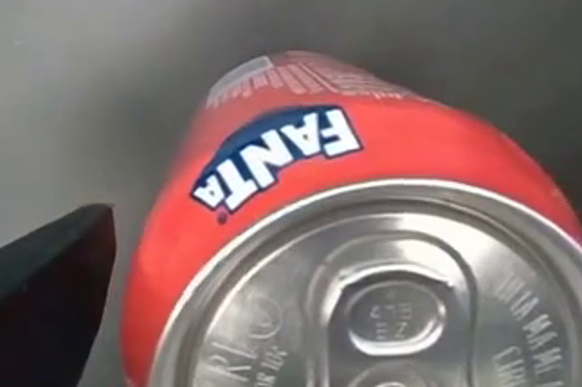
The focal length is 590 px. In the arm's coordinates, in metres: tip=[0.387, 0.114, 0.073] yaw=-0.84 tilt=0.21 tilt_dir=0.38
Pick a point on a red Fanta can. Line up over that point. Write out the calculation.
Red Fanta can: pixel (377, 290)
Where the gripper would land: (317, 234)
Gap right in the picture ≈ 0.000 m
Gap up in the picture ≈ 0.007 m (measured in the arm's xy plane; from this camera angle, the point appears below the landing spot)
Picture right, in the arm's axes = (cos(yaw), sin(yaw)) = (cos(-0.84), sin(-0.84)) = (0.667, -0.745)
Picture up, in the arm's axes = (-sin(yaw), cos(yaw)) = (0.745, 0.667)
Move = gap right × picture right + gap up × picture up = 0.000 × (0.667, -0.745) + 0.007 × (0.745, 0.667) = (0.005, 0.005) m
Goal = tip + move = (0.387, 0.114) + (0.005, 0.005) = (0.392, 0.119) m
Distance to move = √(0.005² + 0.005²) = 0.007 m
Lined up before moving (within 0.02 m)? 0.007 < 0.02, so yes
